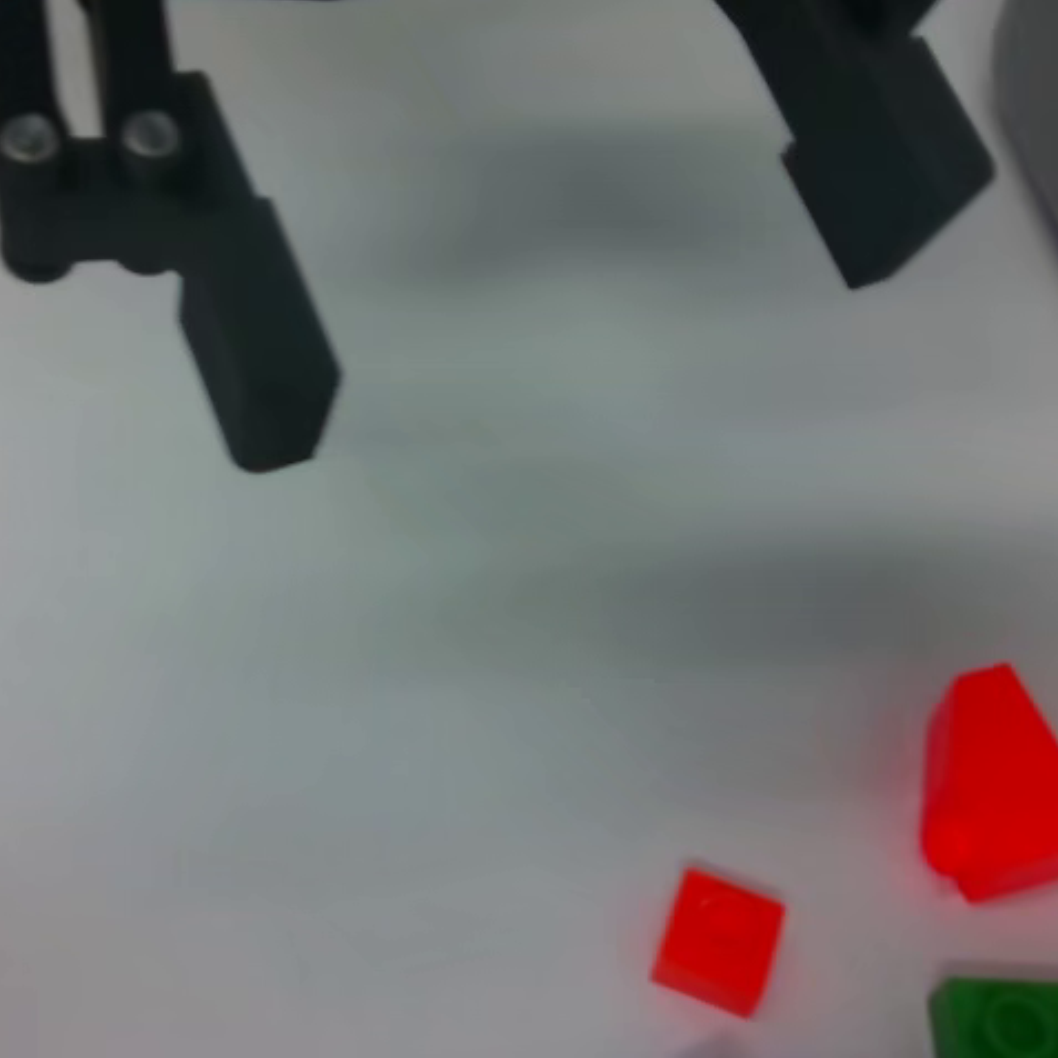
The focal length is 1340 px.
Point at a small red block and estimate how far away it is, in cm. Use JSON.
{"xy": [717, 943], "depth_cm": 19.5}
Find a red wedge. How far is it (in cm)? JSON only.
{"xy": [1008, 788], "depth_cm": 20.2}
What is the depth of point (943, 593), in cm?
24.1
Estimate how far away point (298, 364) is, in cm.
14.2
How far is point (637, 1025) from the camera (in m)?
0.197
